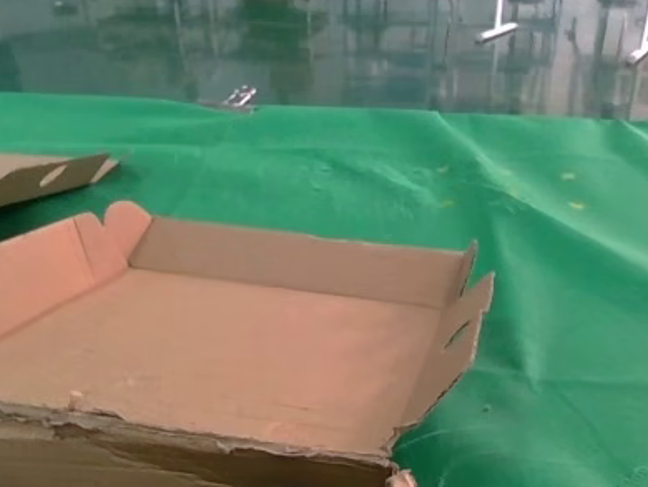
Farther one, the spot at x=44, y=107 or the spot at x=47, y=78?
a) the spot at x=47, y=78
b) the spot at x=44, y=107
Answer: a
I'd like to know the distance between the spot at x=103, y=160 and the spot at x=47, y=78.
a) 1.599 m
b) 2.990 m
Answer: b
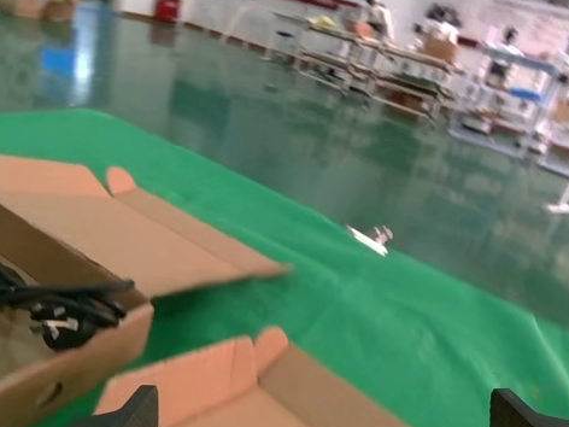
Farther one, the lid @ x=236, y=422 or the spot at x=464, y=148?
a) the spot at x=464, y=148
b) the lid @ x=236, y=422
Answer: a
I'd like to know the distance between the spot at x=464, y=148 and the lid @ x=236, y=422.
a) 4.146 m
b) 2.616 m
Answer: a
